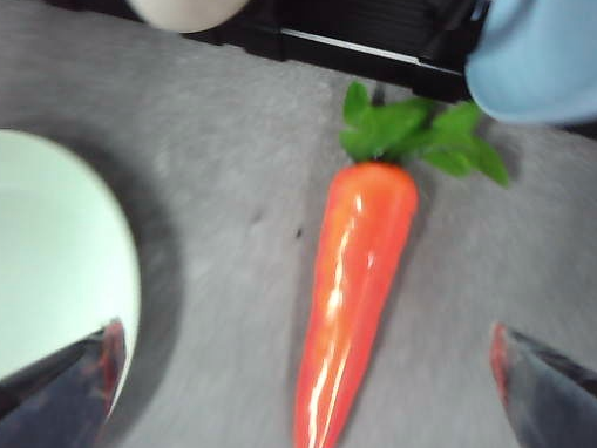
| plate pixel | (8, 260) |
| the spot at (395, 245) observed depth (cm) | 23.4 |
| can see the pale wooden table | False. |
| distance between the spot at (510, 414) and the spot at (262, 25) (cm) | 22.3 |
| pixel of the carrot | (348, 297) |
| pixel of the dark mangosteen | Not in the image. |
